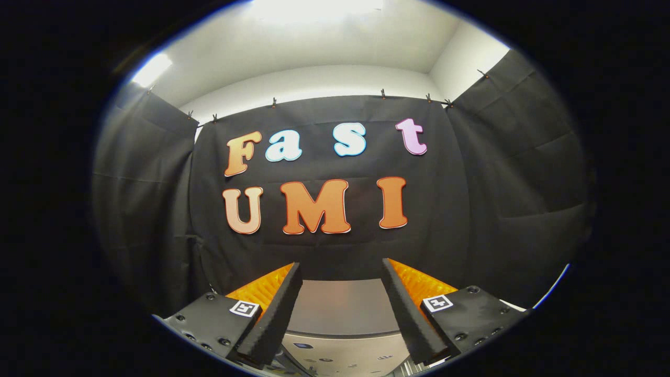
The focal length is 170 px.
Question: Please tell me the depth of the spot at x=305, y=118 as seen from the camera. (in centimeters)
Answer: 112.9cm

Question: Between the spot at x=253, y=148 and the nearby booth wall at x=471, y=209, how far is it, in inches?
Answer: 62.5in

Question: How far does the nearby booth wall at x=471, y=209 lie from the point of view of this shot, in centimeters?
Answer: 90.2cm

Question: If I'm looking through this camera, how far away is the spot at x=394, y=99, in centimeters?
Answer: 113.4cm

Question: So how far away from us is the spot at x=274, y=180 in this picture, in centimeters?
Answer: 100.3cm

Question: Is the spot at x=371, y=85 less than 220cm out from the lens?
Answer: Yes

